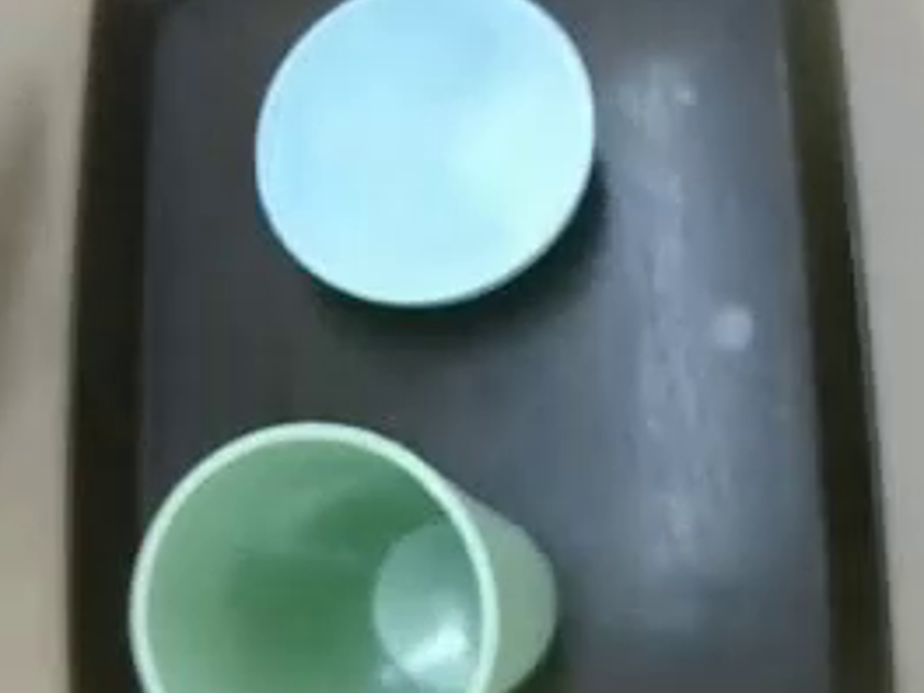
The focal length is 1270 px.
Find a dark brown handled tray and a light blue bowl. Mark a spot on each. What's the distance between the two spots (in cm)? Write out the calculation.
Dark brown handled tray: pixel (656, 400), depth ≈ 43.6 cm
Light blue bowl: pixel (432, 117), depth ≈ 41.3 cm
Offset across the image ≈ 12.1 cm
Depth offset = 43.6 − 41.3 = 2.3 cm
Distance = √(offset across the image² + depth offset²) = √(12.1² + 2.3²) = 12.3 cm
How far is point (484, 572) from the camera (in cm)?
27.7
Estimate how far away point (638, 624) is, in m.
0.42
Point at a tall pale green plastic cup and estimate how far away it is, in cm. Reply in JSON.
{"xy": [337, 610], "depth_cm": 40.0}
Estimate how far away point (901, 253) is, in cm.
43.7
